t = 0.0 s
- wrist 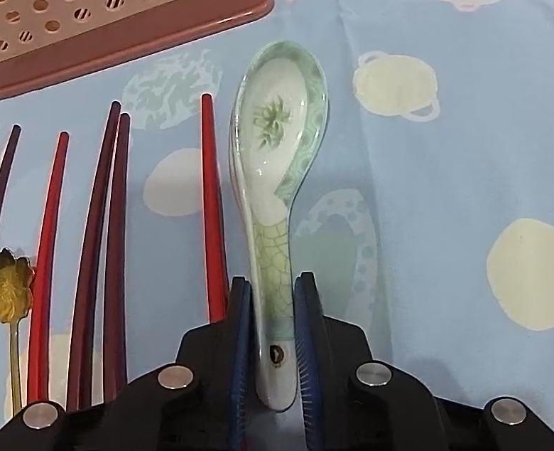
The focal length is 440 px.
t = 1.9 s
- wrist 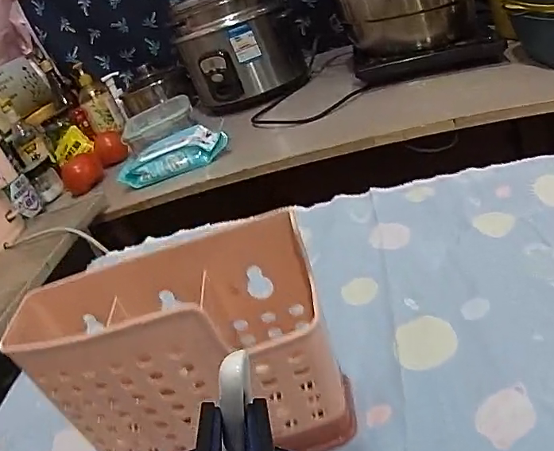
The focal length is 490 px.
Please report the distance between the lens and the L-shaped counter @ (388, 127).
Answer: ~67.5 centimetres
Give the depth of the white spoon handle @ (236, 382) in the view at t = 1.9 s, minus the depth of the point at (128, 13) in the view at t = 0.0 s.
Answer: -8.1 centimetres
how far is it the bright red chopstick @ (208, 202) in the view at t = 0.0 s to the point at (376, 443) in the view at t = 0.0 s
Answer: ~10.2 centimetres
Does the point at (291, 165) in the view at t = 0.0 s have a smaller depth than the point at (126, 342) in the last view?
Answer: Yes
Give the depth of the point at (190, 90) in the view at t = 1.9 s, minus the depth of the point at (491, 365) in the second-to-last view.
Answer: 108.8 centimetres
